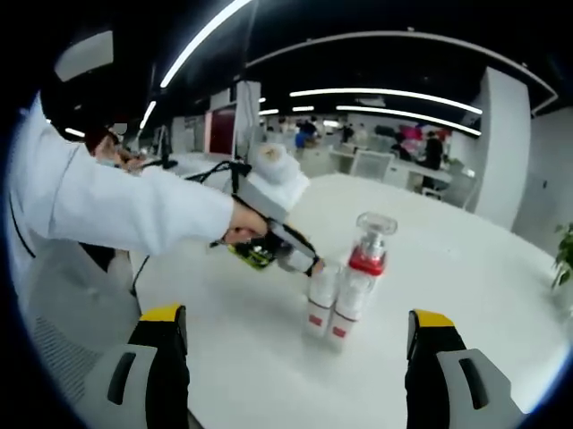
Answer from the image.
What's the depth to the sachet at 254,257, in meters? About 0.374 m from the camera.
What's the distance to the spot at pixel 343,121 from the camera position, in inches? Depth: 160.9 in.
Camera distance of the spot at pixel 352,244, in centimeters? Its depth is about 43.3 cm.
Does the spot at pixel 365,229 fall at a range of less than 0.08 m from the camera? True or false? false
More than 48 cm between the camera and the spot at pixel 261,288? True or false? false
